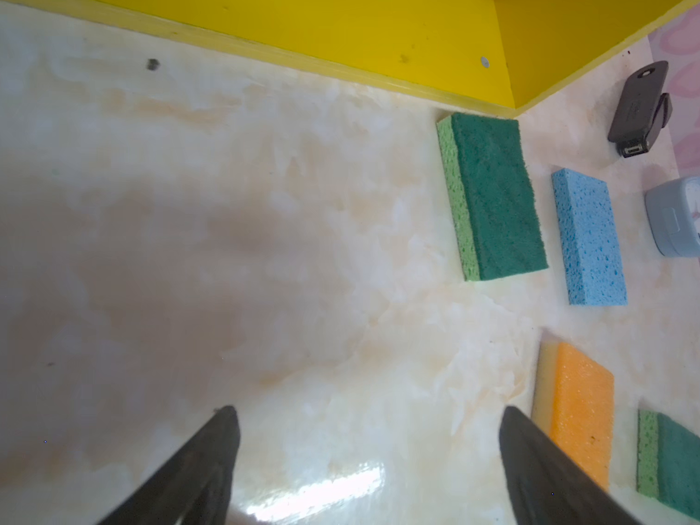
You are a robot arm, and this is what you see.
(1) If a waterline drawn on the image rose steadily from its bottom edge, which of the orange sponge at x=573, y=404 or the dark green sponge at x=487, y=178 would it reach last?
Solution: the dark green sponge
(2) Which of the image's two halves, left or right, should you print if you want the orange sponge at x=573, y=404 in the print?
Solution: right
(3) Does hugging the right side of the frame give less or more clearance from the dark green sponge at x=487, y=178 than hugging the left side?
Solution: less
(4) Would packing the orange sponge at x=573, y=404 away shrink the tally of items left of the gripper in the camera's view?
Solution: no
